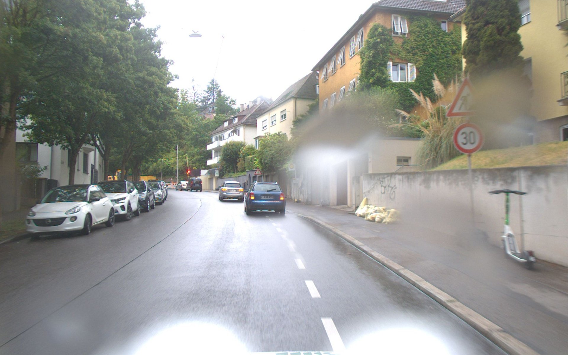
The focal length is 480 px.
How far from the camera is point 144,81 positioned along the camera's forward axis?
2116 centimetres

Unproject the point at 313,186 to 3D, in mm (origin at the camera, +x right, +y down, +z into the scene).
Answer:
(1636, 729, 31621)

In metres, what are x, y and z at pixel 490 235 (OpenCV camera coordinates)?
(4.07, 1.18, 9.61)

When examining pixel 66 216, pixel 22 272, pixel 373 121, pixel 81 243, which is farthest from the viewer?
pixel 373 121

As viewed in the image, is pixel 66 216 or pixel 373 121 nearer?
pixel 66 216

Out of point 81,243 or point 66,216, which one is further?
point 66,216

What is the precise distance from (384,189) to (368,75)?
18.1 meters

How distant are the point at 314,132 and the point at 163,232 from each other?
15662mm

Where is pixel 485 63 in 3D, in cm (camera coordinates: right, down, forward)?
(778, -420, 1893)

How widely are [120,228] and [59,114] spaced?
8612 millimetres

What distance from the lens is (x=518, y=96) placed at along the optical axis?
18521 mm

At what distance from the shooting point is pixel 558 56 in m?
19.2

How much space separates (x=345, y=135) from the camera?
27789 millimetres

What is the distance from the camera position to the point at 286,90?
233 feet

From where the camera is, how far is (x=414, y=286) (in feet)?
22.8

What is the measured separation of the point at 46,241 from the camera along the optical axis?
1337 cm

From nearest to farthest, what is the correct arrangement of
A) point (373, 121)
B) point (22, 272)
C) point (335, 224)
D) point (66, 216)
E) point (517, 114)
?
point (22, 272), point (66, 216), point (335, 224), point (517, 114), point (373, 121)

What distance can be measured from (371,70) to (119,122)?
17.5 metres

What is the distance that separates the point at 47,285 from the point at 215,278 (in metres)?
2.44

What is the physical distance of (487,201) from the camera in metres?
9.74

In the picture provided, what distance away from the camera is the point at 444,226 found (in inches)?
475

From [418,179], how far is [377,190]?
4166 mm

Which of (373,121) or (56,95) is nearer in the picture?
(56,95)
